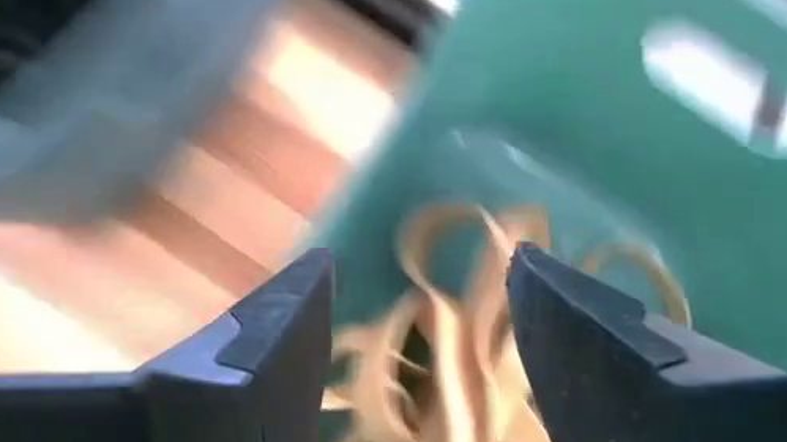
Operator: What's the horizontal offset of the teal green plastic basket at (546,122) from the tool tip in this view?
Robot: Right 6.1 centimeters.
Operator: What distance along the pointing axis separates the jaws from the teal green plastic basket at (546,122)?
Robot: 11.9 centimeters.
